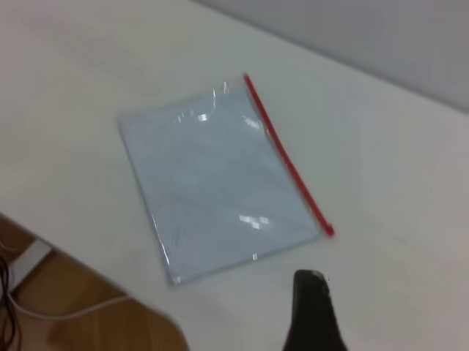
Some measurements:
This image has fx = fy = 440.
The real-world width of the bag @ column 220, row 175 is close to 23 centimetres.
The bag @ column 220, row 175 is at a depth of 66 centimetres.
